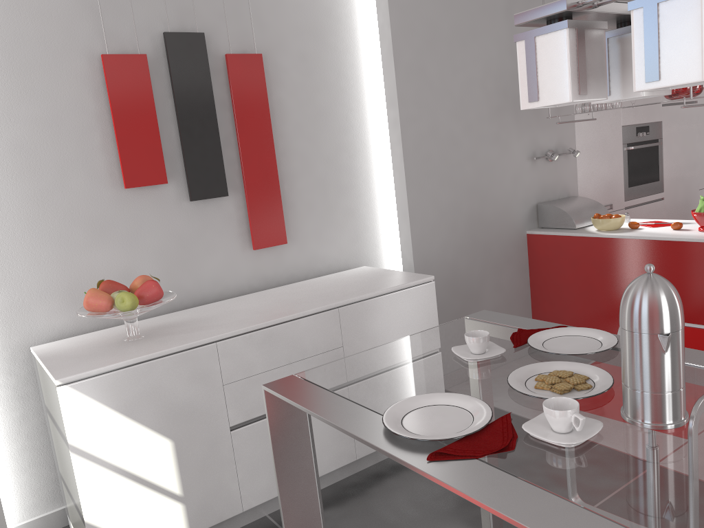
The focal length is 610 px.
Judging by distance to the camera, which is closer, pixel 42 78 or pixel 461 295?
pixel 42 78

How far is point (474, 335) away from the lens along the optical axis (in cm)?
157

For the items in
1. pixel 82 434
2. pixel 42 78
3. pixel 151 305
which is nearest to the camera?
pixel 82 434

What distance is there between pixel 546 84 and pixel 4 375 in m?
2.59

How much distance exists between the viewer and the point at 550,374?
1353mm

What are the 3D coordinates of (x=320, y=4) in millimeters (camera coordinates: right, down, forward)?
(-174, -1447, 3400)

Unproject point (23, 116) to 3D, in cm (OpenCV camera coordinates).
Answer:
(-141, -63, 261)

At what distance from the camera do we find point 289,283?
3.43 meters

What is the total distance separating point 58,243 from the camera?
8.96 ft

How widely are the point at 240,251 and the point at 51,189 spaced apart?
95 centimetres

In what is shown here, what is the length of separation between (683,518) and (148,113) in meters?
2.68

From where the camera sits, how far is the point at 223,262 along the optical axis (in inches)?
126

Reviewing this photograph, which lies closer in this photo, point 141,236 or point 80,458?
point 80,458

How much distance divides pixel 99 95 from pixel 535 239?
9.37 ft

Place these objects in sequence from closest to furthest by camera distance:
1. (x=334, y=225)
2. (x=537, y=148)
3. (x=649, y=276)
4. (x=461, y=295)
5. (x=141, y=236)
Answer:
1. (x=649, y=276)
2. (x=141, y=236)
3. (x=334, y=225)
4. (x=461, y=295)
5. (x=537, y=148)

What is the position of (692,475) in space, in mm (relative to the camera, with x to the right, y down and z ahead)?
(516, 320, 923)

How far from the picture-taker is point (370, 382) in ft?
4.75

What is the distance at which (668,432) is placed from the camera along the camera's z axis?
1057mm

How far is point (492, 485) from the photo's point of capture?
959 mm

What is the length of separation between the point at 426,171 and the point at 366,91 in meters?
0.60

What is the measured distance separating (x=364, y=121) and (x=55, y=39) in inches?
66.2

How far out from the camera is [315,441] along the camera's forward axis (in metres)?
2.79

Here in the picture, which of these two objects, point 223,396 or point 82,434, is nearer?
point 82,434
